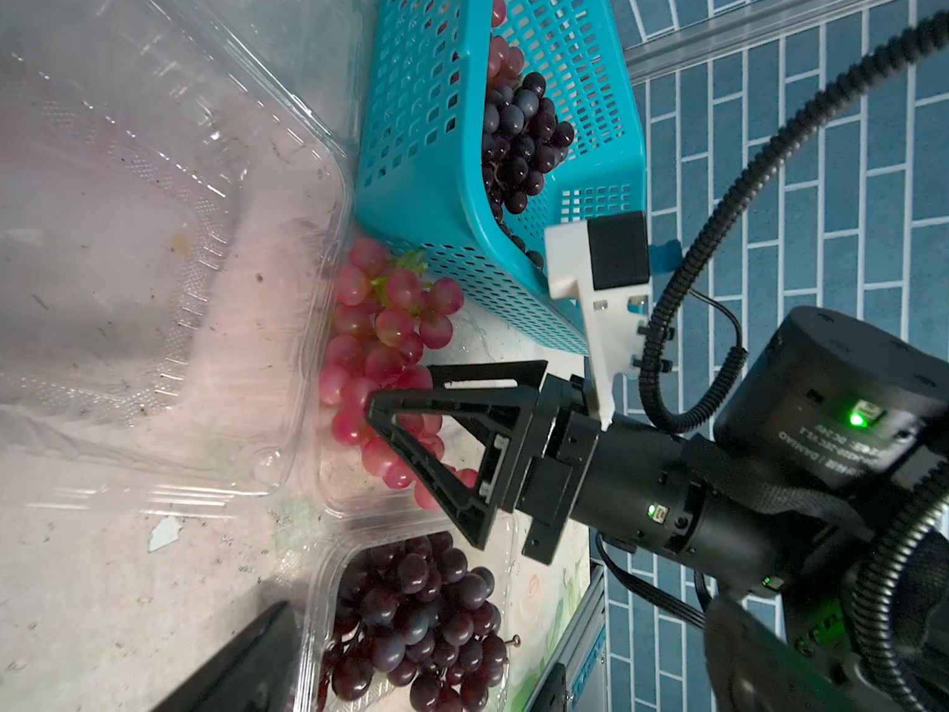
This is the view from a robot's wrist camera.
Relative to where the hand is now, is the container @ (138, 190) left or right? left
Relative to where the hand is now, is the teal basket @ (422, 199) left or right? left
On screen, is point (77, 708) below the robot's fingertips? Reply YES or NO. YES
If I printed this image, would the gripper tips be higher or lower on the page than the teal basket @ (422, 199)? lower
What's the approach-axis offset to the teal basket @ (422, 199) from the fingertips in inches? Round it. 6 inches
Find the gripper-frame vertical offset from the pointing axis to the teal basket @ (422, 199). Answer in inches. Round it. up: 3 inches
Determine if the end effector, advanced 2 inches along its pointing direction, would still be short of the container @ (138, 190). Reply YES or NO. YES
